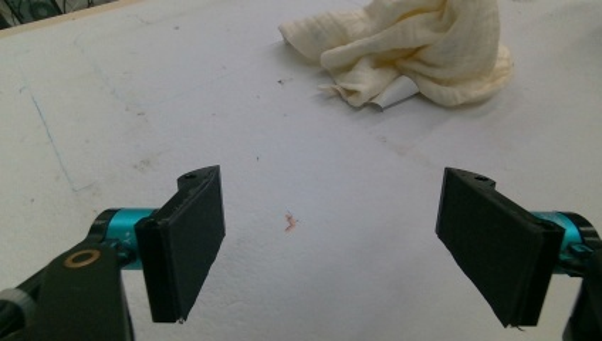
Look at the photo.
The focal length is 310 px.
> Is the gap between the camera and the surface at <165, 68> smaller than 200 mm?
no
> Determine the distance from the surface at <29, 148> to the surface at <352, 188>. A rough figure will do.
approx. 227 mm
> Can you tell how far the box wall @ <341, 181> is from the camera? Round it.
no box wall visible
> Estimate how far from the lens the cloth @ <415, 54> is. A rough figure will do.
approx. 246 mm
